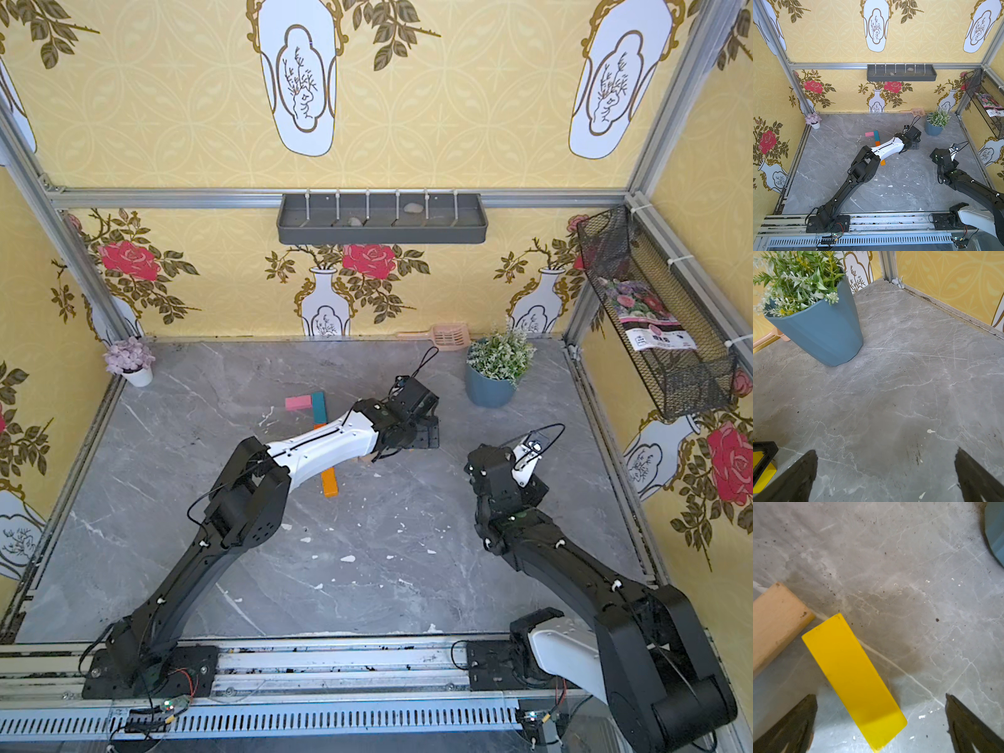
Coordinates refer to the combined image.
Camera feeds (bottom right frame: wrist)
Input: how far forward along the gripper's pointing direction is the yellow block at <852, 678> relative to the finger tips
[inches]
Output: 0.4 in
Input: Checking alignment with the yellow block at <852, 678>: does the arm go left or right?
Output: left
